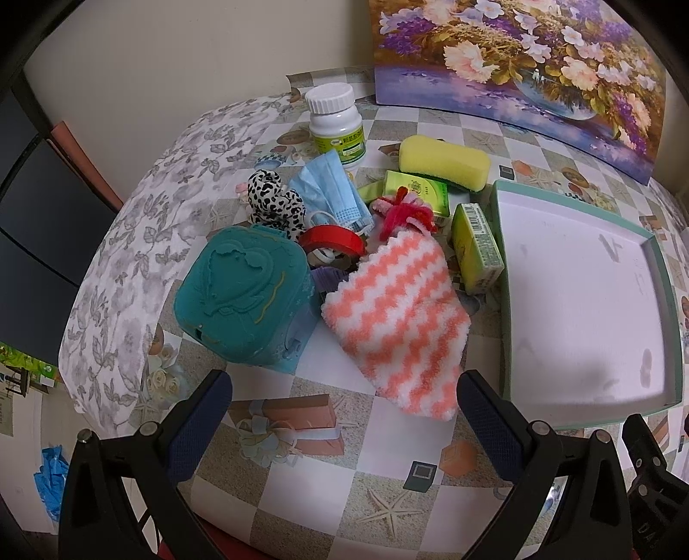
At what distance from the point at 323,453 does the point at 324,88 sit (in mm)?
342

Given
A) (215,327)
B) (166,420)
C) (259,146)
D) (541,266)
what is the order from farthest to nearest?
(259,146) > (541,266) > (215,327) > (166,420)

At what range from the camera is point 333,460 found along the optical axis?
17.3 centimetres

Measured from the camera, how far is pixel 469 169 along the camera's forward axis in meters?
0.215

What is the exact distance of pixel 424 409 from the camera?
14.0cm

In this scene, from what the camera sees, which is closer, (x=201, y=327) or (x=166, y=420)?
(x=166, y=420)

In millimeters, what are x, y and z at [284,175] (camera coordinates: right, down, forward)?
(-75, -154, 309)

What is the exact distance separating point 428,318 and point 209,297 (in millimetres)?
138

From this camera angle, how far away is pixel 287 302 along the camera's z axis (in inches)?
5.71

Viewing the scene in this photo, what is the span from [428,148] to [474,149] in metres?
0.060

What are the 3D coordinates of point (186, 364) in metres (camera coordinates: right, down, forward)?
(-0.156, 0.069, 0.224)

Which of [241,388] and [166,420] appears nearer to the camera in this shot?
[166,420]

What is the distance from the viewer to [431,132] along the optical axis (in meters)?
0.306

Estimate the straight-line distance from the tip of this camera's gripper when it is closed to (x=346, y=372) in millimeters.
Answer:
75

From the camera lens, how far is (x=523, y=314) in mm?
190

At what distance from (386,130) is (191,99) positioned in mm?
574

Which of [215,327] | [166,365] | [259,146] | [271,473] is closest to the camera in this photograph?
[215,327]

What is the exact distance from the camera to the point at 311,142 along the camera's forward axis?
0.333 m

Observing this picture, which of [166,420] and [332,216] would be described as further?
[332,216]

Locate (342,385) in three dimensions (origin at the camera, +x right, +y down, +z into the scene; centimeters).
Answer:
(-0.1, 7.0, 19.8)

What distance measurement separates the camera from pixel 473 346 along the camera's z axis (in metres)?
0.192

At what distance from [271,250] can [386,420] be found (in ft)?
0.476

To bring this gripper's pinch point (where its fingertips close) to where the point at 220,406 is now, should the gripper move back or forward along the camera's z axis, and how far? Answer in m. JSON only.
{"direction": "back", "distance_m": 0.040}

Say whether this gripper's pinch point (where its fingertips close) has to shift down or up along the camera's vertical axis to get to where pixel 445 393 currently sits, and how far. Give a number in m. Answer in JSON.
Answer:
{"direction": "down", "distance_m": 0.022}

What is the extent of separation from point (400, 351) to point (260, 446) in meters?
0.140

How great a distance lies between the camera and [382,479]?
0.161 metres

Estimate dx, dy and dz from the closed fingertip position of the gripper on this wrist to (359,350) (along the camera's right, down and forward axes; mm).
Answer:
(10, -3, 22)
